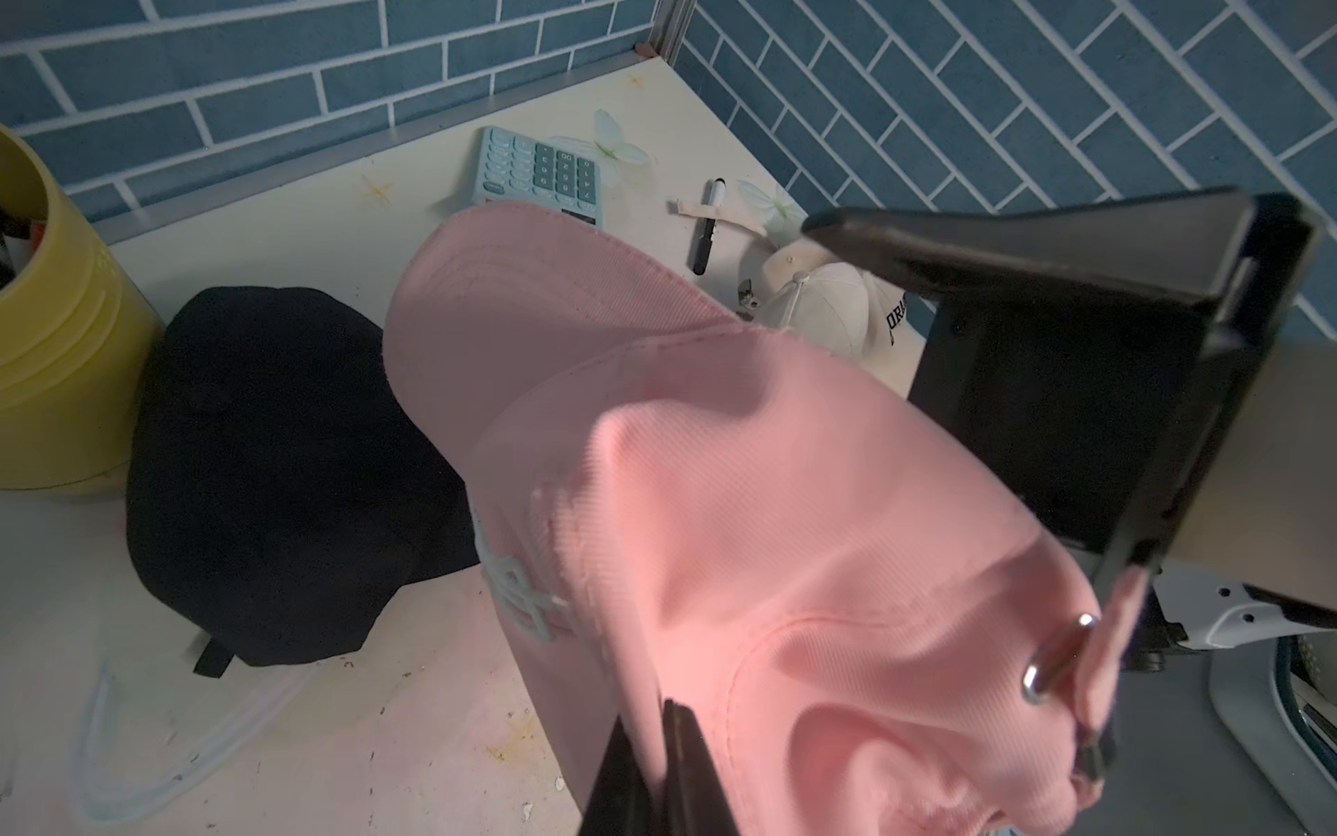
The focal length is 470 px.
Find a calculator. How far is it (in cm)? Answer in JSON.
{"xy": [526, 169], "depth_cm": 45.4}
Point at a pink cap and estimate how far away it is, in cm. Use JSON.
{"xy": [749, 550], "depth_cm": 9.2}
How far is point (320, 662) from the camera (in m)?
0.283
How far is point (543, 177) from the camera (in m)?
0.458
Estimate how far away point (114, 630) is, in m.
0.257
